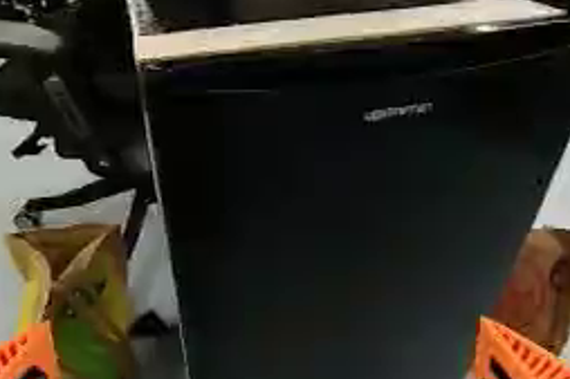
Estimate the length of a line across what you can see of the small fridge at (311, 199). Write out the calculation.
True size ~ 44.4 cm
Edge pixels: (165, 223), (559, 159)
Apparent size = sqrt((559 - 165)**2 + (223 - 159)**2) = 399 px
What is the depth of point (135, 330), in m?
1.182
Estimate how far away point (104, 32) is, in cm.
86.3
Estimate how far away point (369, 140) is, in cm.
51.6
